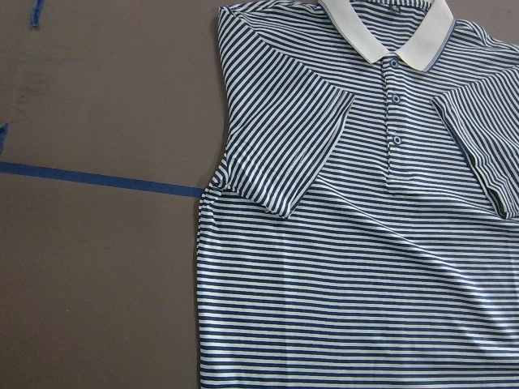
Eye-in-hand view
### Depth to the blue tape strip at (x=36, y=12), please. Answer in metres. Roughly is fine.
It's 0.38 m away.

